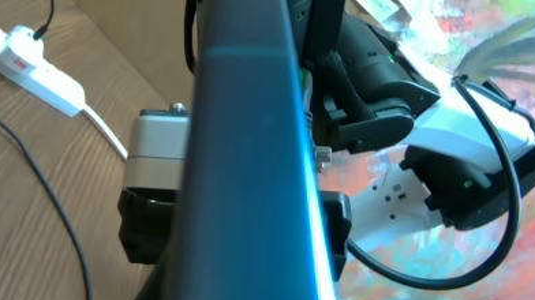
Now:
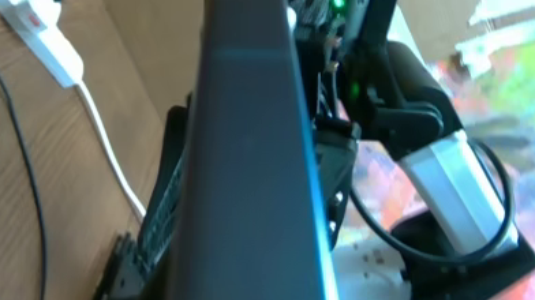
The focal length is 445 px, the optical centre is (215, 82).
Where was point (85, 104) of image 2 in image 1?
[96, 126]
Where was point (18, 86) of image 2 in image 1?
[23, 129]
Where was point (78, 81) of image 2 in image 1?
[83, 106]
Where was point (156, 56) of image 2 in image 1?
[158, 59]
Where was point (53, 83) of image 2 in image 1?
[59, 115]
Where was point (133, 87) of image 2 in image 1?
[143, 96]
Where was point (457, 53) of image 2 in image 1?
out of view
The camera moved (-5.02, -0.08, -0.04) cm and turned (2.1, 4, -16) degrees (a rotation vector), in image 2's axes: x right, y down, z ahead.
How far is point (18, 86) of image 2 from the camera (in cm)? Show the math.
Same point in image 1: (23, 129)
Lens distortion: small
With the camera's turn undone = (23, 129) rotated by (-2.1, -4, 16) degrees = (-23, 86)
Disparity in x = -23 - 18 = -41 px
Pixels from centre = -23 - 215 = -238 px
Depth = (focal length × move right - pixels from centre × move ahead) / disparity = (445 × (-5.02) - (-238) × (-0.04)) / (-41) = (-2233.9 - 9.52) / (-41) = -2243.42 / (-41) = 54.7 cm
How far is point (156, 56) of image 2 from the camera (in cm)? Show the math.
Same point in image 1: (158, 59)
Lens distortion: small
With the camera's turn undone = (158, 59) rotated by (-2.1, -4, 16) degrees = (133, 56)
Disparity in x = 133 - 156 = -23 px
Pixels from centre = 133 - 215 = -82 px
Depth = (focal length × move right - pixels from centre × move ahead) / disparity = (445 × (-5.02) - (-82) × (-0.04)) / (-23) = (-2233.9 - 3.28) / (-23) = -2237.18 / (-23) = 97.3 cm
